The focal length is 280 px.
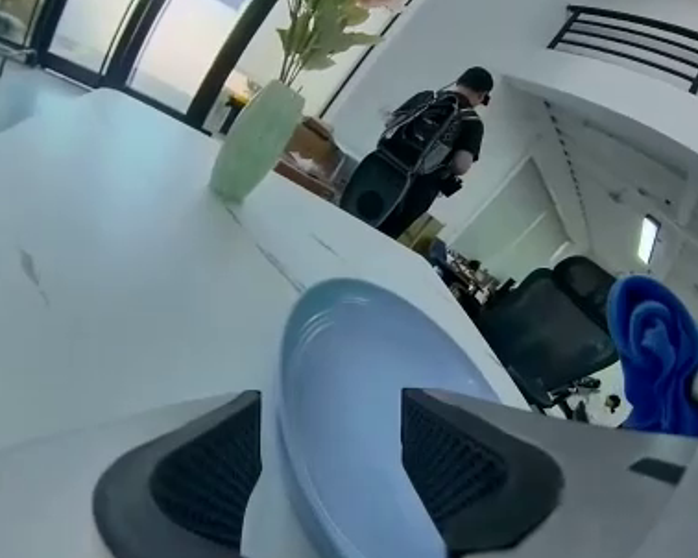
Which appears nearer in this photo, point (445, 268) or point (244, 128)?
point (244, 128)

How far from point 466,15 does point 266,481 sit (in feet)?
10.288

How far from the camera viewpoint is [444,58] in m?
2.015

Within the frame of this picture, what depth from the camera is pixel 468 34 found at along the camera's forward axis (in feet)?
6.220

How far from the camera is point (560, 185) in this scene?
357.6 centimetres

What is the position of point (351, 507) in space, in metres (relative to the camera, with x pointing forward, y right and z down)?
(0.127, 0.003, 0.121)

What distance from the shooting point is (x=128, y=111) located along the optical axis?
24.6 centimetres

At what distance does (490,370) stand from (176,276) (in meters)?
0.455

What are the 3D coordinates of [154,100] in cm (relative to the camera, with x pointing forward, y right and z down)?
(175.0, -162.5, -147.1)

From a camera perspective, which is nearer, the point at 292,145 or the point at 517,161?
the point at 292,145

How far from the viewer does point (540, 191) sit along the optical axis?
3.714 m

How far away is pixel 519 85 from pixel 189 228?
337.0cm

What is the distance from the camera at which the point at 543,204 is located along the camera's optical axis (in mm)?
3946

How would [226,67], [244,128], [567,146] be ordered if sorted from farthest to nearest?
[567,146], [226,67], [244,128]

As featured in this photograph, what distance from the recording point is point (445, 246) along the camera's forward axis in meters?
3.530

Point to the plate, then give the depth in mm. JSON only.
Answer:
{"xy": [353, 433], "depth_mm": 166}

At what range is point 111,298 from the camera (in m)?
0.120

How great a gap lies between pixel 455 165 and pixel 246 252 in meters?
1.385
